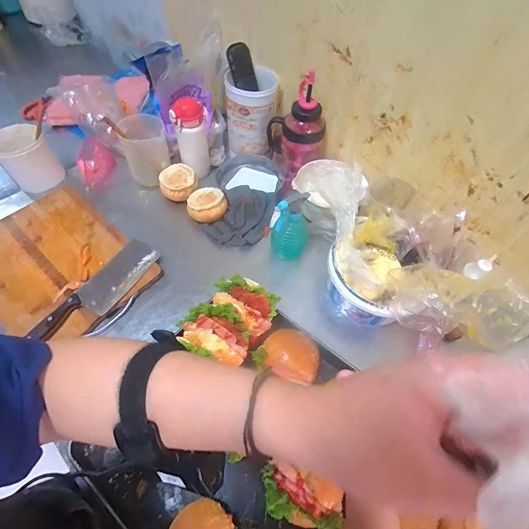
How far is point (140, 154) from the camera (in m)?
0.74
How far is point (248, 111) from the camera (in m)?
0.75
